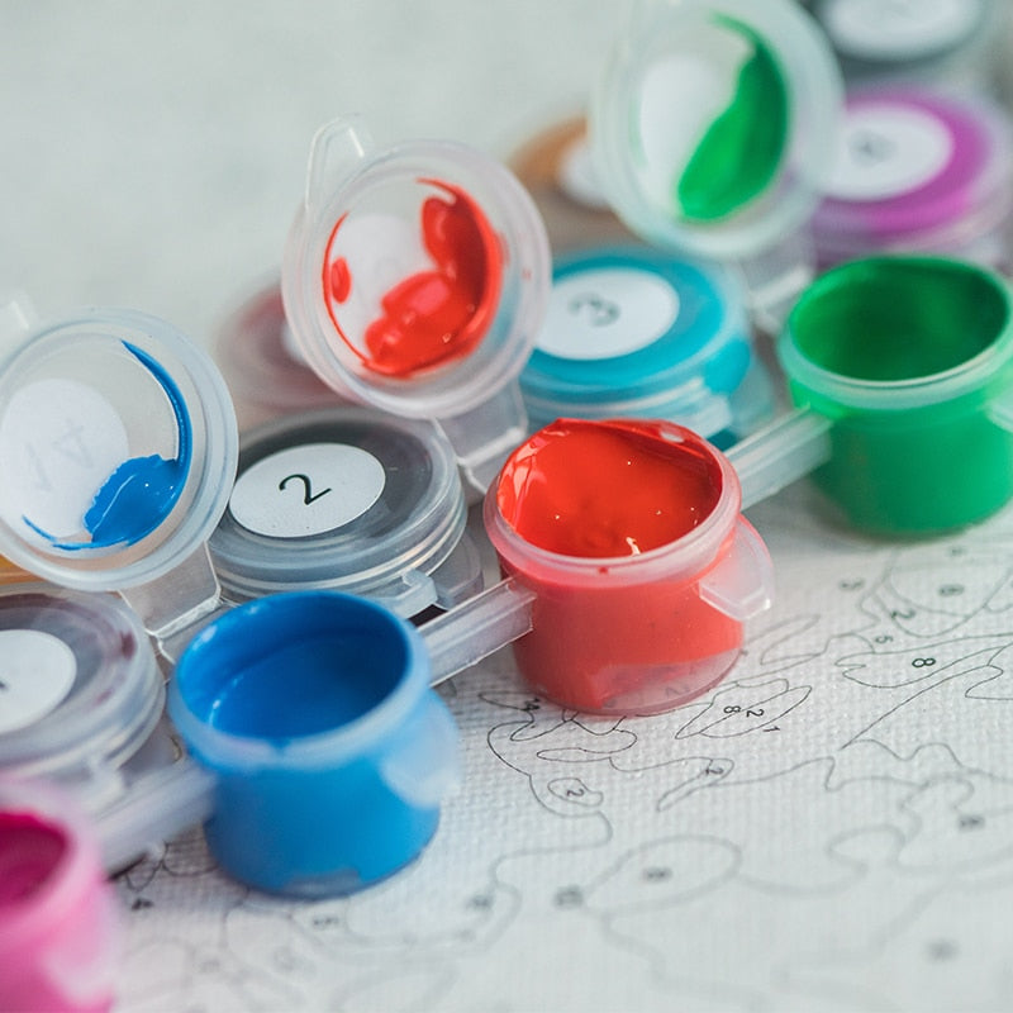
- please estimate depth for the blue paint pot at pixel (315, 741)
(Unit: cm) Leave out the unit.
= 18.2
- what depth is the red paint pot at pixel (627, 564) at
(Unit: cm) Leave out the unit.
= 19.4
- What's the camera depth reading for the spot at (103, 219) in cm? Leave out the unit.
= 27.0
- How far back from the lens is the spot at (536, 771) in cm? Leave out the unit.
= 19.9
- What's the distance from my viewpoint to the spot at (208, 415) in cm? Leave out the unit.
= 20.3
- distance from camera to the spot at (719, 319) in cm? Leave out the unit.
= 22.6
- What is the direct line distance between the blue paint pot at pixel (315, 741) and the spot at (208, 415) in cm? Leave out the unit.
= 3.6
